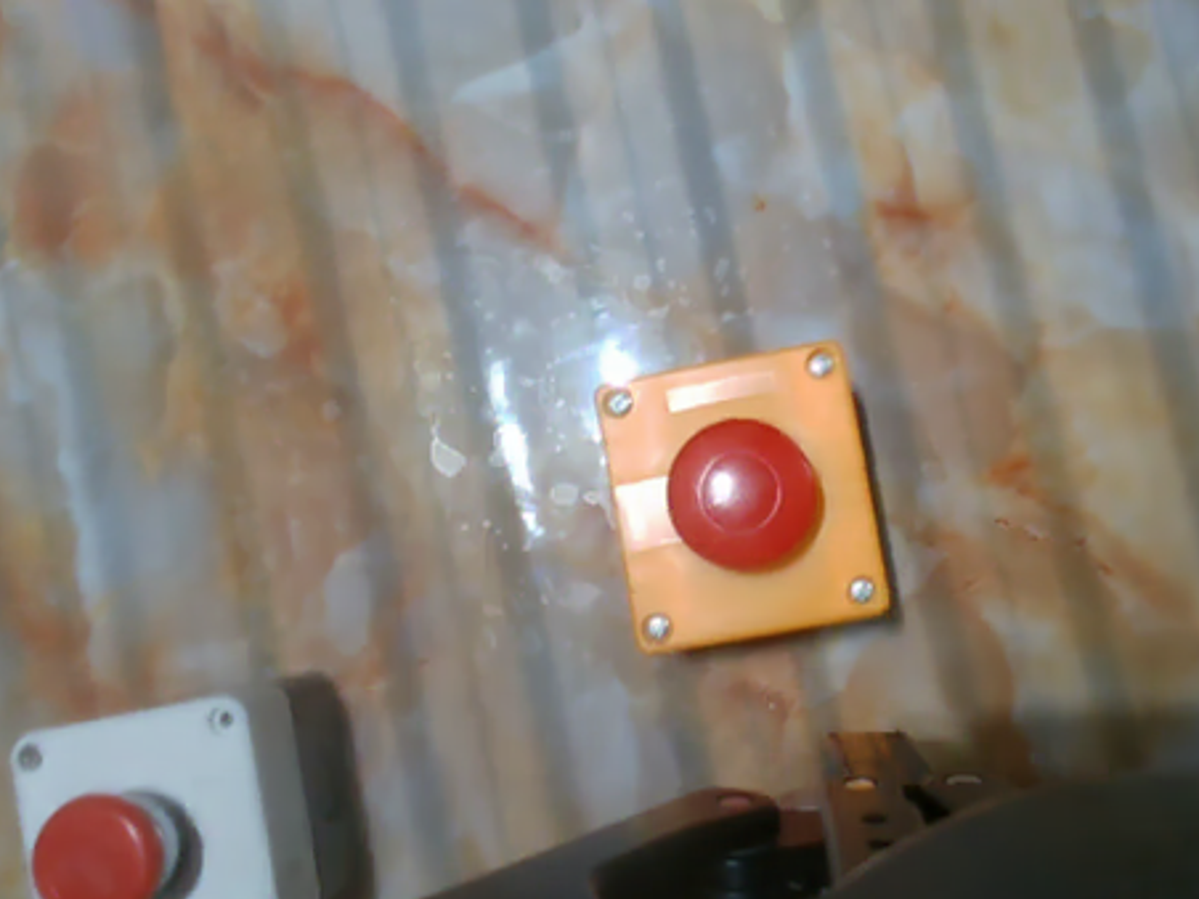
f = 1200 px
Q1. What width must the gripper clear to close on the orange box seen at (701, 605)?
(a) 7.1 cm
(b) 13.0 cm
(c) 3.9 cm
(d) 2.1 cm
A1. (a)

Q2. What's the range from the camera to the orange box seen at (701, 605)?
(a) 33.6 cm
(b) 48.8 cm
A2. (a)

